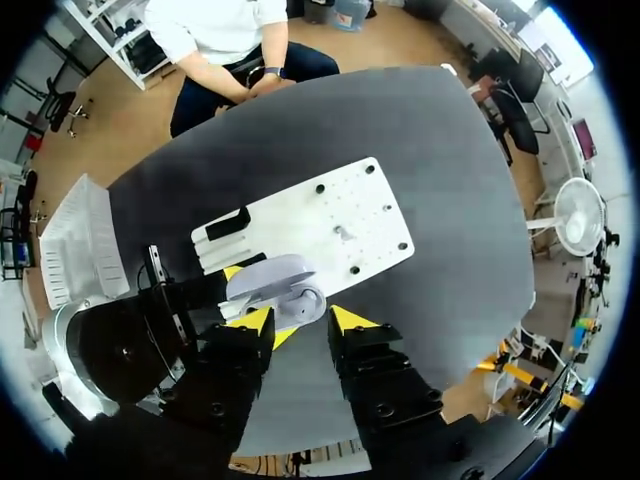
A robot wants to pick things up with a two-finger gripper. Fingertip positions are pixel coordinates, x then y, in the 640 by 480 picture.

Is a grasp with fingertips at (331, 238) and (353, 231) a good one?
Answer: Yes

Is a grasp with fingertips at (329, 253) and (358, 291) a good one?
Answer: No

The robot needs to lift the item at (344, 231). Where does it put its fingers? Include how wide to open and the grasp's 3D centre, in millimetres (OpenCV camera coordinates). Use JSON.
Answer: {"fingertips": [[332, 244], [348, 225]], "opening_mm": 33, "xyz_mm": [43, 2, 279]}

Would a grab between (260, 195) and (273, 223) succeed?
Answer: No

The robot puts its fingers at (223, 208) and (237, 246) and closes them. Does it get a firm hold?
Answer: Yes

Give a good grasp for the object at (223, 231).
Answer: [[226, 212], [238, 240]]

